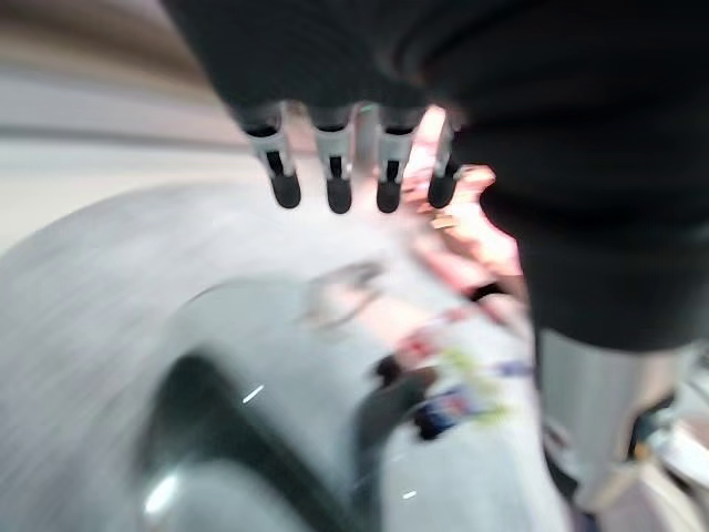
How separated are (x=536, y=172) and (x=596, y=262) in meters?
0.03

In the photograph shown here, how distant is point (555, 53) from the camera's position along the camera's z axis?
0.05 metres

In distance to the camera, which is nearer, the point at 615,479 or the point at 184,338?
the point at 615,479

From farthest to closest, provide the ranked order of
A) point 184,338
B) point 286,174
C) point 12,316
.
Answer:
1. point 12,316
2. point 184,338
3. point 286,174

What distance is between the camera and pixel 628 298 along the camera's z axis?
0.08 metres

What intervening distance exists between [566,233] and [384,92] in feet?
0.16

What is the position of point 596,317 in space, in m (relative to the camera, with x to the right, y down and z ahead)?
(0.045, 0.006, 0.067)

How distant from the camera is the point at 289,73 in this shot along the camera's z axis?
6.1cm

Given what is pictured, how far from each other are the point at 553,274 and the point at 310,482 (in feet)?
1.66

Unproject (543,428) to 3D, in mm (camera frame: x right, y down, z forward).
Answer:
(97, 78, 187)

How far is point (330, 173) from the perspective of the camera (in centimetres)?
14.9

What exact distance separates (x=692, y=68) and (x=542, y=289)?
1.57 inches

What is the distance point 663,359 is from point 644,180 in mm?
88

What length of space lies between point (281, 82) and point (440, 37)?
3.1 centimetres

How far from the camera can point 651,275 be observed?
7.2 cm

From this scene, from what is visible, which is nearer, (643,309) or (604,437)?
(643,309)

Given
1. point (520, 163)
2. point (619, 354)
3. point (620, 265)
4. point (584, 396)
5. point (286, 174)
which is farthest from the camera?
point (286, 174)

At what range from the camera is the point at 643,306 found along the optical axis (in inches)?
3.22

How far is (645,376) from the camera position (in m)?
0.12

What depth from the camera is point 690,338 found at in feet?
0.29

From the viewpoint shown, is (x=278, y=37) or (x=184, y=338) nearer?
(x=278, y=37)

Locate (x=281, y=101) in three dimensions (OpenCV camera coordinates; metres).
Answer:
(-0.016, -0.036, 0.069)

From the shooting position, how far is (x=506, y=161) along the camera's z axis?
1.88 inches
